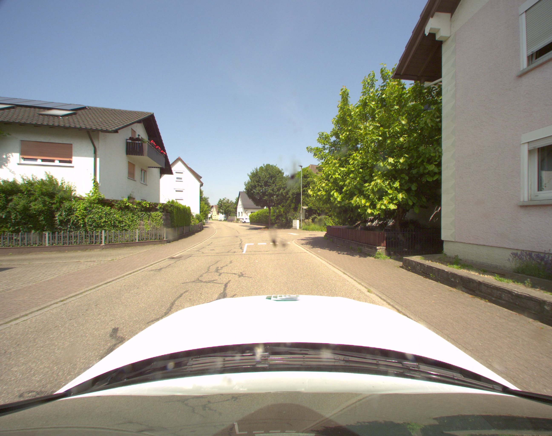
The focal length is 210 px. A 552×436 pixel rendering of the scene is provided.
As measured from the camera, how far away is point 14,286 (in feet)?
15.4

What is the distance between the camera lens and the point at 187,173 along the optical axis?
28.9 m

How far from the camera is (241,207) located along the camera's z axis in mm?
65348

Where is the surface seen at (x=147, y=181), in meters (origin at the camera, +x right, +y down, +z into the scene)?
(-12.61, -3.36, 19.74)

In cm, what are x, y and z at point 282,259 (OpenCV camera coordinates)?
(11, 156, 764)

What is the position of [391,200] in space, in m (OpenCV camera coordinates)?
(3.62, -0.51, 6.73)

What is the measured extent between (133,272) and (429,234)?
33.5ft

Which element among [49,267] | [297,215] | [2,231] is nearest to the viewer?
[49,267]

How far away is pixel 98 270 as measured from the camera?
20.5 feet

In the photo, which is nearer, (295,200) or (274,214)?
(295,200)

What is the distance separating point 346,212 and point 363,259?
11.8 feet

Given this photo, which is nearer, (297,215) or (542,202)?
(542,202)

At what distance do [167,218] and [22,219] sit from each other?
5986 millimetres

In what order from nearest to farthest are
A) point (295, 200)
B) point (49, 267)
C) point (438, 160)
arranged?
point (438, 160), point (49, 267), point (295, 200)

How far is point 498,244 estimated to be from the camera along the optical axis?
15.1 ft

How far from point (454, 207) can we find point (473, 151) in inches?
56.5

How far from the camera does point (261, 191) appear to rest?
23.8 m

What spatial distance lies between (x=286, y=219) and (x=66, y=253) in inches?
903

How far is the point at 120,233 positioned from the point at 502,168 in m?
14.9

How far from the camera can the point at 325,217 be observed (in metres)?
24.8

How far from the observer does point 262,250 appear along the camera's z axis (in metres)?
9.73

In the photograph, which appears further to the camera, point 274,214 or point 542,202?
point 274,214

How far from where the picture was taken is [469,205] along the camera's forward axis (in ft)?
17.2
